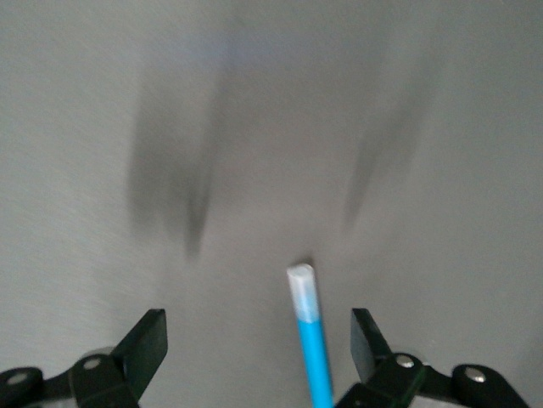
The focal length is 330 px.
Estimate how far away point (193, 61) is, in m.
0.154
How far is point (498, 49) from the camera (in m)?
0.196
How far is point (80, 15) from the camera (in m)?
0.138
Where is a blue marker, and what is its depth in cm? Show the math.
Location: (300, 274)
Opposite edges: (300, 338), (322, 334)
Size in pixels = √((322 − 300)² + (338 − 334)²) = 22 px
Real size ≈ 1.4 cm
Distance from the camera = focal length × real size ÷ size in pixels = 330 × 1.4 ÷ 22 = 21.0 cm
